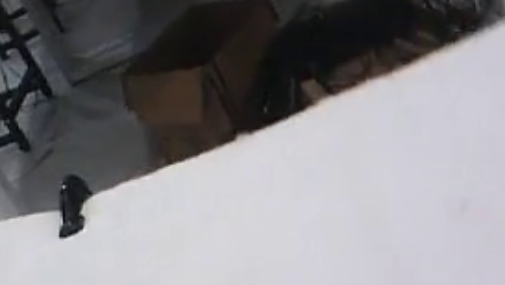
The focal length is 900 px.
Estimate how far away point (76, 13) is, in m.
3.727
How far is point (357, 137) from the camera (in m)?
0.691
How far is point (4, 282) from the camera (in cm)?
73.0
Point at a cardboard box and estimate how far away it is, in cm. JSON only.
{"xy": [187, 87], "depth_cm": 218.5}
